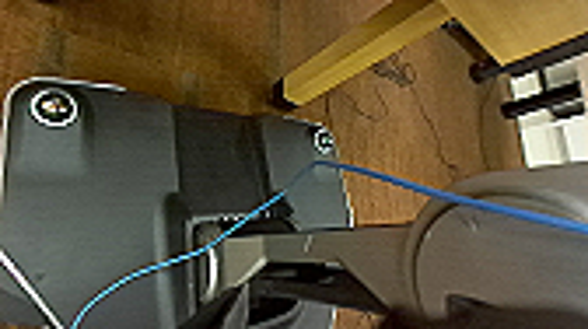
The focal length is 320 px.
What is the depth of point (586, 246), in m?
0.15
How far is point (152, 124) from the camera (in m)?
0.54
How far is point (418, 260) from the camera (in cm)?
20.7
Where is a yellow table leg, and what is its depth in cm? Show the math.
Location: (351, 54)
Edges: (351, 30), (370, 63)
Size in the image = √((370 − 351)² + (63 − 30)²) = 38 px
True size ≈ 9.7 cm
Depth = focal length × true size / size in the image = 320 × 9.7 / 38 = 81.7 cm
